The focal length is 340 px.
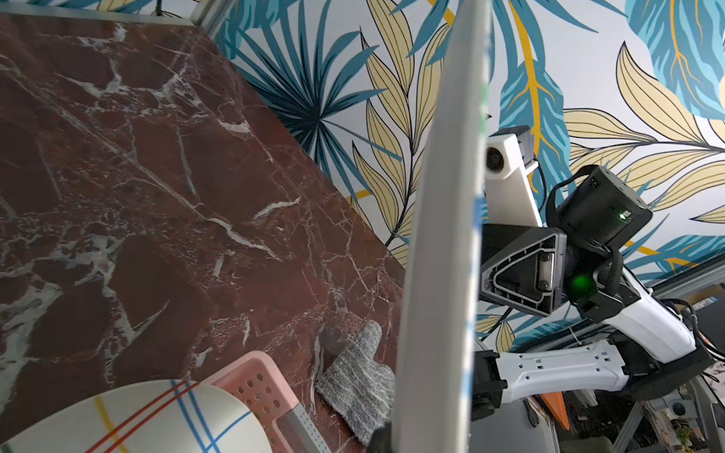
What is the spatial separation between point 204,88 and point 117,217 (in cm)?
30.7

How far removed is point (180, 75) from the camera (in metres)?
0.604

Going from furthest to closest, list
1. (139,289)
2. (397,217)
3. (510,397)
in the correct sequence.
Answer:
1. (397,217)
2. (510,397)
3. (139,289)

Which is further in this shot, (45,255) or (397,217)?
(397,217)

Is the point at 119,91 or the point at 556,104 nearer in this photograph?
the point at 119,91

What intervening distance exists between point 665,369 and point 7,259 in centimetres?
76.3

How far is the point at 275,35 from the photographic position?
736 mm

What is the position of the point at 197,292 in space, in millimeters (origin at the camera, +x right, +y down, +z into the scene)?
(-187, 74, 421)

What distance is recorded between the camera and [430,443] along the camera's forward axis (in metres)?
0.059

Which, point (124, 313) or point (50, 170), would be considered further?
point (50, 170)

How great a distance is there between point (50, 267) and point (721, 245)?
1046mm

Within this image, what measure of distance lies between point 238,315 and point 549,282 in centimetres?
35.9

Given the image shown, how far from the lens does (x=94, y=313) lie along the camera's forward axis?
34.2 cm

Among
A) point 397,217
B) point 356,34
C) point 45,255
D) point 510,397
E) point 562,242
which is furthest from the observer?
point 397,217

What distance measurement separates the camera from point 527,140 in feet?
0.922

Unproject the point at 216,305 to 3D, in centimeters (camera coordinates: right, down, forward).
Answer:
(-17.0, 9.0, 42.9)

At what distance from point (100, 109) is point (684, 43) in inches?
33.80

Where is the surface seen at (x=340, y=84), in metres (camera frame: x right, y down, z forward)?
(-0.039, -0.271, 0.733)

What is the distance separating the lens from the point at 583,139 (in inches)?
24.46

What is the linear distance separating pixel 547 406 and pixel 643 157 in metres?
0.748

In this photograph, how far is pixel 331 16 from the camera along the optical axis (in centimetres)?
68.7

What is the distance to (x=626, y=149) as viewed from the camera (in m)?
0.605

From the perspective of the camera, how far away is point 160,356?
358 millimetres
